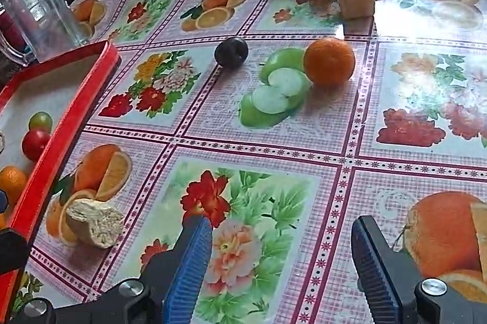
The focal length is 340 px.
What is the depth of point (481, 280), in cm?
12.7
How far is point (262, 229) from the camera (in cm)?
17.6
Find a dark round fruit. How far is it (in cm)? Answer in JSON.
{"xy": [231, 52], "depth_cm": 26.6}
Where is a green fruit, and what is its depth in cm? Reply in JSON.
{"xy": [290, 57], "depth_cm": 27.1}
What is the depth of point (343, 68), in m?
0.22
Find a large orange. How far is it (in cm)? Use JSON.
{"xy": [330, 59], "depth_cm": 21.8}
